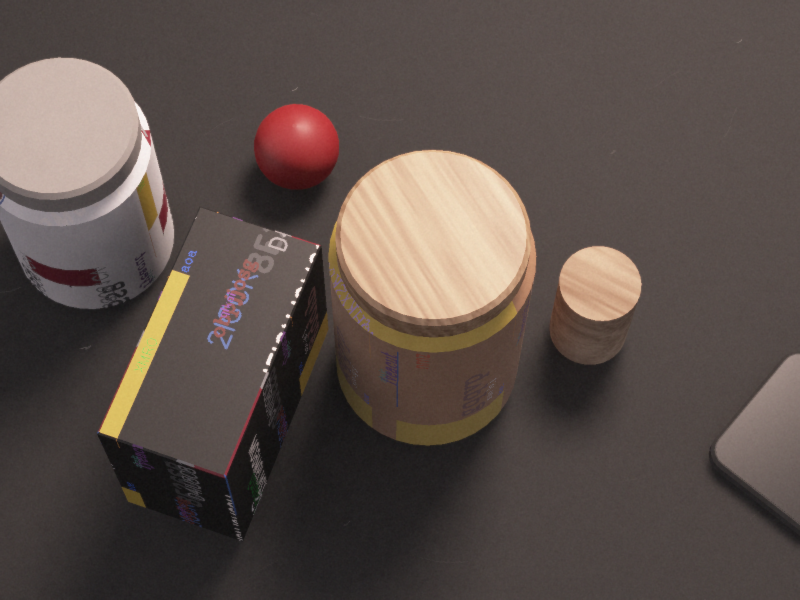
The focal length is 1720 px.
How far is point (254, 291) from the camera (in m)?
0.697
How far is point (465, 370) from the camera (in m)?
0.684
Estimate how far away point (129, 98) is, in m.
0.710
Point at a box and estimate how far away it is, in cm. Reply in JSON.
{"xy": [218, 373], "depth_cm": 68.3}
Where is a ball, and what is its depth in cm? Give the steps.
Location: (296, 147)
Endpoints: (296, 104), (296, 189)
Span in pixels = 189 - 104 = 85 px
True span ≈ 3.9 cm
Depth = focal length * true span / span in pixels = 1720 * 3.9 / 85 = 78.9 cm
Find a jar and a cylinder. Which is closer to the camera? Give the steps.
Jar: pixel (430, 295), depth ≈ 64.8 cm
Cylinder: pixel (594, 304), depth ≈ 73.9 cm
Compare the depths: 64.8 < 73.9
Answer: jar
